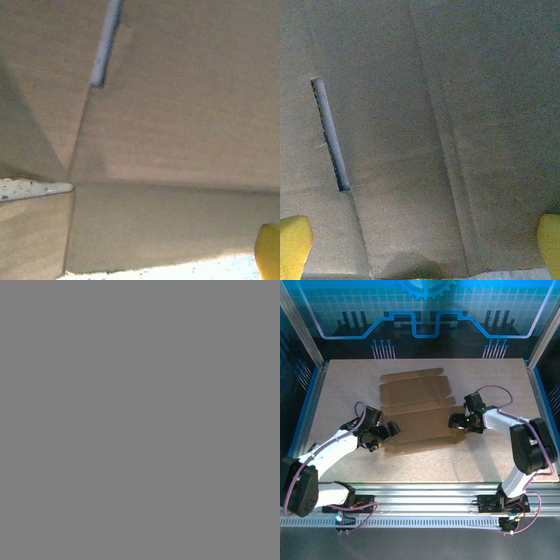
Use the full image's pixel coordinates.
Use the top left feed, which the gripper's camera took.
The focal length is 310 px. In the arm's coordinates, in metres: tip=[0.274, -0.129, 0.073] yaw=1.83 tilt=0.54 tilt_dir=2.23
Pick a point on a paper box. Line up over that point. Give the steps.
Paper box: pixel (200, 95)
Going straight down, the gripper lands at: (40, 168)
Gap right in the image ≈ 0.097 m
Gap up in the image ≈ 0.027 m
Image right, in the arm's axes = (cos(yaw), sin(yaw)) = (cos(1.83), sin(1.83)) = (-0.256, 0.967)
Image up, in the arm's axes = (-sin(yaw), cos(yaw)) = (-0.967, -0.256)
Move = gap right · image right + gap up · image up = 0.097 · (-0.256, 0.967) + 0.027 · (-0.967, -0.256) = (-0.051, 0.087) m
New position = tip + move = (0.274, -0.129) + (-0.051, 0.087) = (0.223, -0.042) m
Distance to move = √((-0.051)² + 0.087²) = 0.101 m
Already lined up (within 0.02 m)? 0.101 ≥ 0.02, so no
